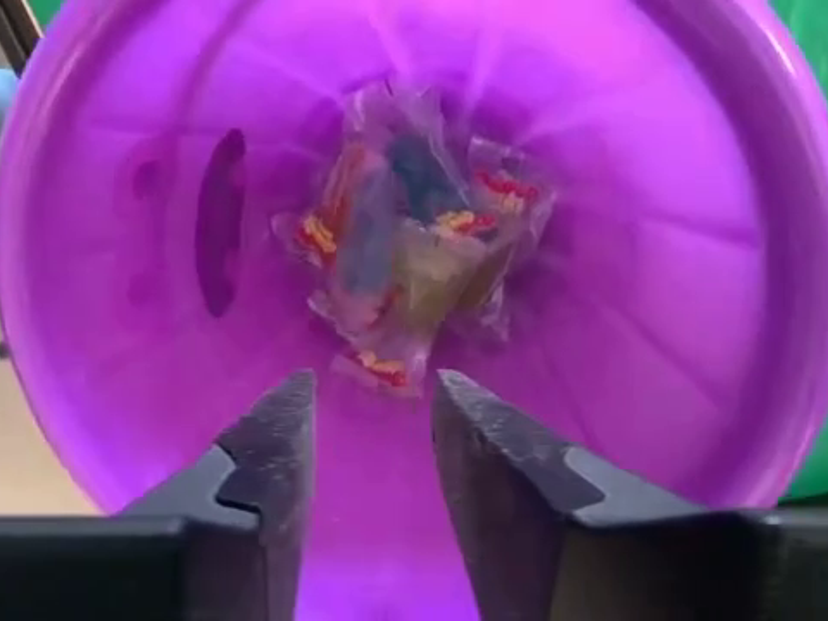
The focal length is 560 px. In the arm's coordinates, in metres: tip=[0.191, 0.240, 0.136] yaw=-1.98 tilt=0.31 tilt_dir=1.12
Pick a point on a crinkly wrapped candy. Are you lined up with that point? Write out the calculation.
Crinkly wrapped candy: at (407, 259)
Spot straight below the gripper: (453, 256)
Offset right in the image ≈ -0.018 m
Offset up in the image ≈ -0.002 m
Image right, in the arm's axes = (cos(yaw), sin(yaw)) = (cos(-1.98), sin(-1.98)) = (-0.398, -0.917)
Image up, in the arm's axes = (-sin(yaw), cos(yaw)) = (0.917, -0.398)
Move = offset right · image right + offset up · image up = -0.018 · (-0.398, -0.917) + (-0.002) · (0.917, -0.398) = (0.005, 0.017) m
New position = tip + move = (0.191, 0.240) + (0.005, 0.017) = (0.196, 0.257) m
Distance to move = √(0.005² + 0.017²) = 0.018 m
Lined up (within 0.02 m)? 0.018 < 0.02, so yes
